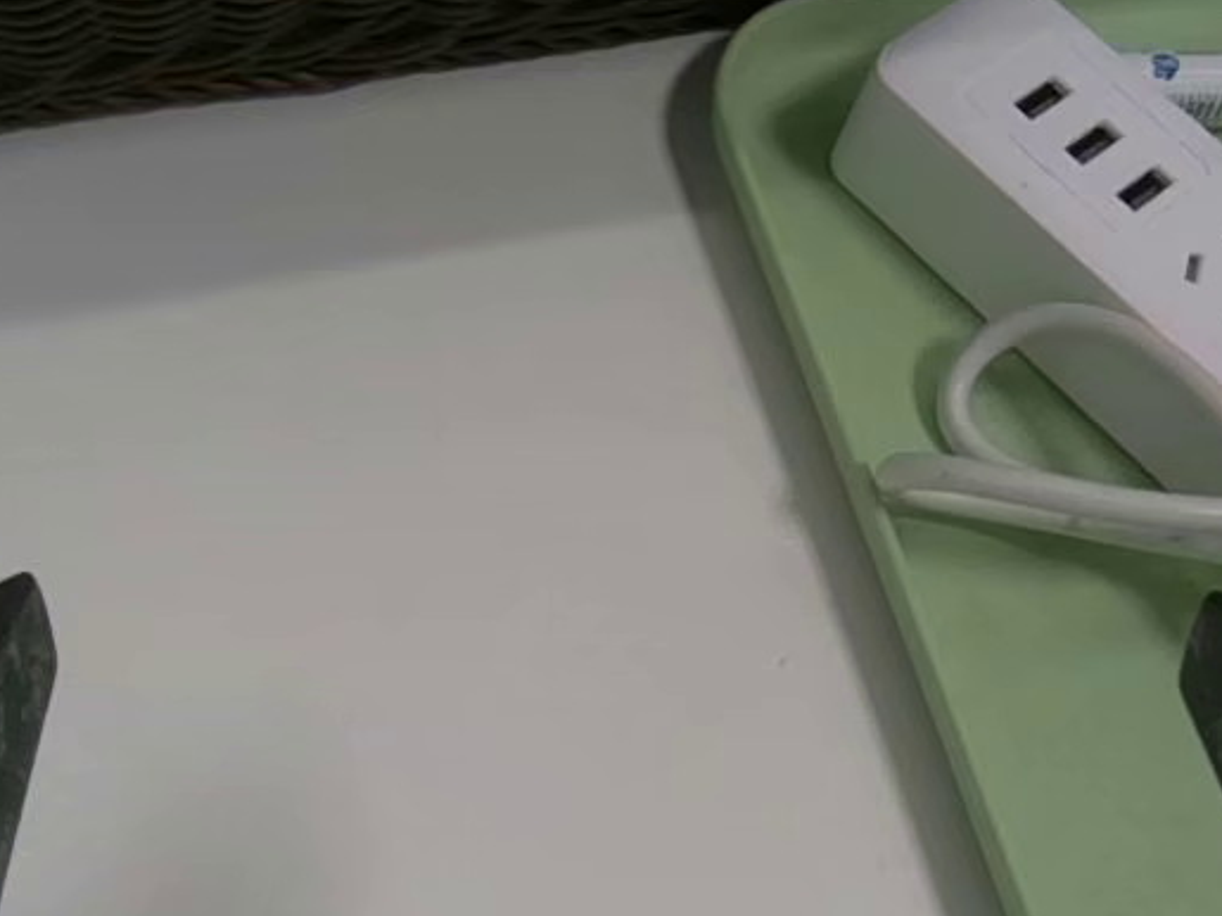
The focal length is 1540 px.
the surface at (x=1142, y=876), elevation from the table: 0.00 meters
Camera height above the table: 0.26 meters
